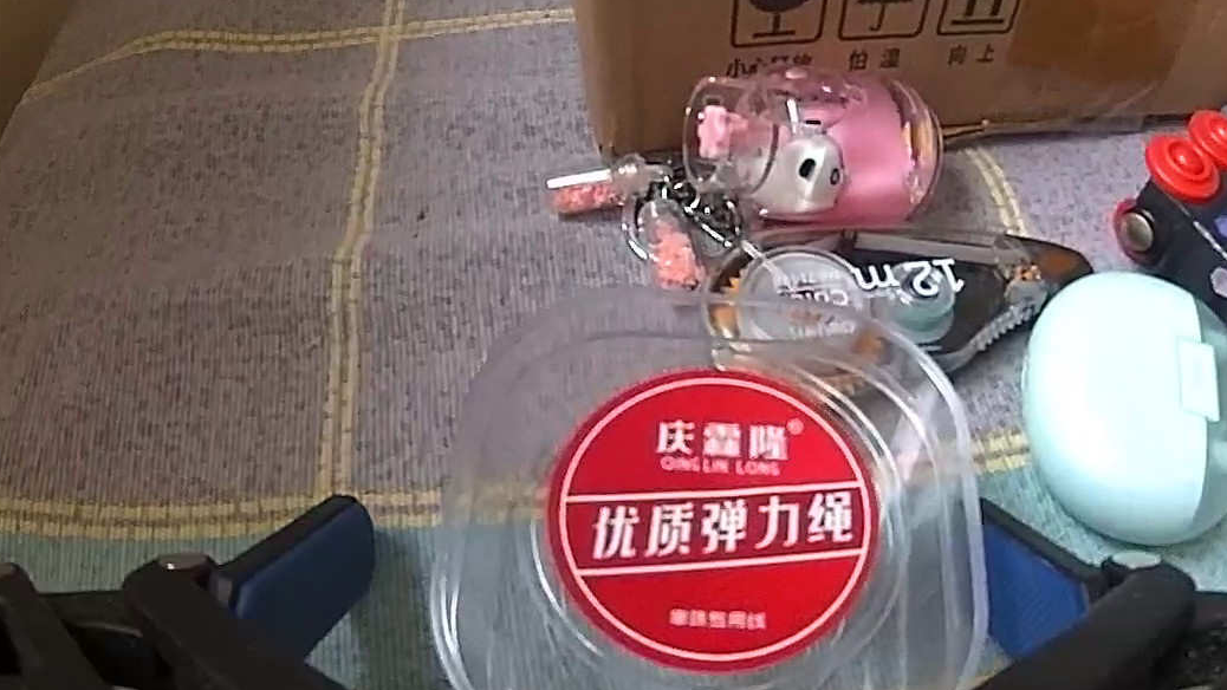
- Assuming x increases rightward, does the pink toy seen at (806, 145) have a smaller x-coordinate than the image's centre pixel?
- No.
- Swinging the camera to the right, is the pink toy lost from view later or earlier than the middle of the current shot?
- Later.
